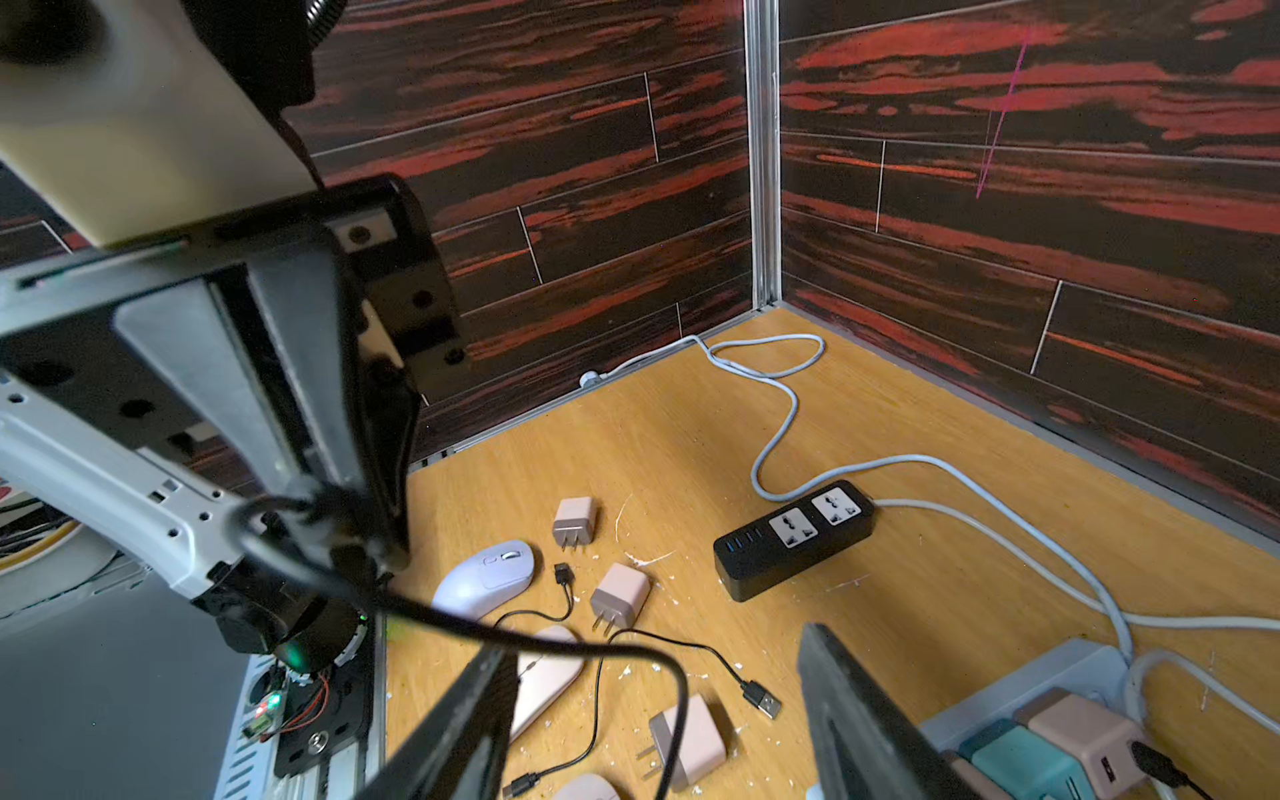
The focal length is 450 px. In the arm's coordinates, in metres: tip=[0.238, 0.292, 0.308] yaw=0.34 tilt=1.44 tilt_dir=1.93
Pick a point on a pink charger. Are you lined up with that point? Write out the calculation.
Pink charger: pixel (1081, 741)
Spot straight below the gripper: below the picture
Error right in the picture ≈ 0.202 m
Error up in the picture ≈ 0.054 m
Picture right, in the arm's axes = (cos(yaw), sin(yaw)) = (cos(0.34), sin(0.34)) = (0.943, 0.333)
Picture up, in the arm's axes = (-sin(yaw), cos(yaw)) = (-0.333, 0.943)
Move = error right × picture right + error up × picture up = 0.202 × (0.943, 0.333) + 0.054 × (-0.333, 0.943) = (0.173, 0.118) m
Goal = tip + move = (0.238, 0.292) + (0.173, 0.118) = (0.411, 0.410) m
Length of the move = √(0.173² + 0.118²) = 0.209 m
Lined up (within 0.02 m)? 0.209 ≥ 0.02, so no
